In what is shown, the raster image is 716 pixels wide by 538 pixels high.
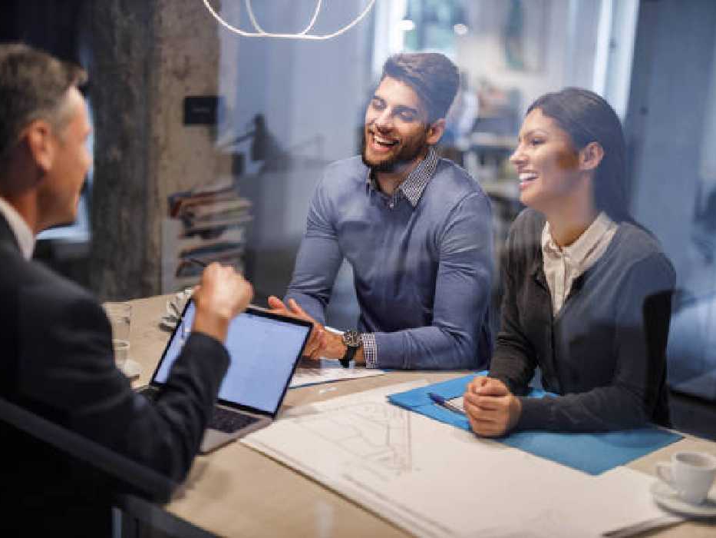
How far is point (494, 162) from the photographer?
230cm

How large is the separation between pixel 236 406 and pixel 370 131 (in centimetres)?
85

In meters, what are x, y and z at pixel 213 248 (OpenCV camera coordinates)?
(-0.47, -0.07, 2.88)

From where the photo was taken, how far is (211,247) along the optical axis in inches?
114

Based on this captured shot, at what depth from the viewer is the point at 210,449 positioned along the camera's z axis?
1.33m

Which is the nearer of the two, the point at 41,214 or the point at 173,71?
the point at 41,214

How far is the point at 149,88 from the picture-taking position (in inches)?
114

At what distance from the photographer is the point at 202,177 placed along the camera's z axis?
126 inches

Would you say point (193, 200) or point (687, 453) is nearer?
point (687, 453)

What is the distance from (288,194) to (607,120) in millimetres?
1554

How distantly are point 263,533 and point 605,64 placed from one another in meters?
1.22

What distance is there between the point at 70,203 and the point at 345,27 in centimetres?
127

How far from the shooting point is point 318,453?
4.34ft

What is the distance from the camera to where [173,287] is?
2.62m

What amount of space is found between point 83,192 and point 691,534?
95cm

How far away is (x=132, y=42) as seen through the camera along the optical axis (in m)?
2.79

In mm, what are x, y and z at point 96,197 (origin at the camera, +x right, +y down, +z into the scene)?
(-733, -201, 2501)

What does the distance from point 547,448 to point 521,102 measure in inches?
33.2

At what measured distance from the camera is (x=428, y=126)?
202 cm

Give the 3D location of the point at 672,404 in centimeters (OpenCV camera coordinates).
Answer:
(129, 55, 362)

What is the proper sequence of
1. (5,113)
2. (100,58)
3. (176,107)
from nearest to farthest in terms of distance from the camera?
(5,113), (100,58), (176,107)

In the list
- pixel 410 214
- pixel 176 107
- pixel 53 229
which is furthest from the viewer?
pixel 176 107

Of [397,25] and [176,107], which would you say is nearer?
[397,25]
